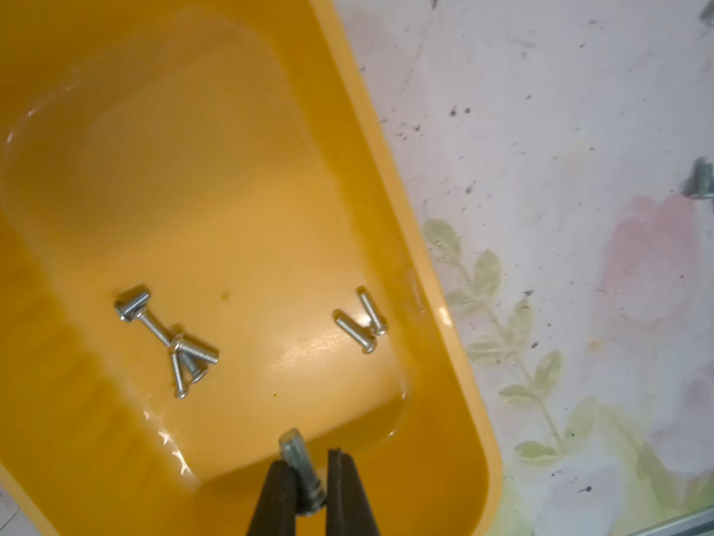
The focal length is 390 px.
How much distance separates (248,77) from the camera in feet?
0.522

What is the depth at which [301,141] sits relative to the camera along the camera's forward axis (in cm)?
17.0

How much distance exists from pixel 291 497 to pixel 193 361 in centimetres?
12.8

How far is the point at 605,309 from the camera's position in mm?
224

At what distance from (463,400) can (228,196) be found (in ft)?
0.402

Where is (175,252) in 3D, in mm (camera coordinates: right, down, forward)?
(-85, -7, 174)

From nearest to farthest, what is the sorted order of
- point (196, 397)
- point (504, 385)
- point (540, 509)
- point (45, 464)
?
point (45, 464), point (196, 397), point (504, 385), point (540, 509)

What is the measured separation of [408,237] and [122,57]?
13.3 centimetres

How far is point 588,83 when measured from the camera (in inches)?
7.43

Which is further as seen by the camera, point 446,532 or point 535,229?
point 535,229

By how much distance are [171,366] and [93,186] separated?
8.7 centimetres

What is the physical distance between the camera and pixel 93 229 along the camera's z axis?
164 mm

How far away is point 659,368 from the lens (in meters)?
0.241

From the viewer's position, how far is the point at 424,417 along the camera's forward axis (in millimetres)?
208

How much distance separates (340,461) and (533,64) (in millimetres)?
174

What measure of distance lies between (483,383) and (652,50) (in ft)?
0.538

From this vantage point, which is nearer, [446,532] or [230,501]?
[446,532]

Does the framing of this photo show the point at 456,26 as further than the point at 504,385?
No

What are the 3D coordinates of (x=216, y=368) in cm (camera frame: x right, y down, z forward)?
(-7.2, 4.7, 19.3)

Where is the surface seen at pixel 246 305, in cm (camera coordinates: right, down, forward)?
(-5.4, 1.7, 18.7)

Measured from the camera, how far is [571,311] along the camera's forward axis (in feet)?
0.726

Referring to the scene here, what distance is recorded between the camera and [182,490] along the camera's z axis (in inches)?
8.01

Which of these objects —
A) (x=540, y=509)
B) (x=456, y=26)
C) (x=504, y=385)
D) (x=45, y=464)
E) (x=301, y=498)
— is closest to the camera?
(x=301, y=498)
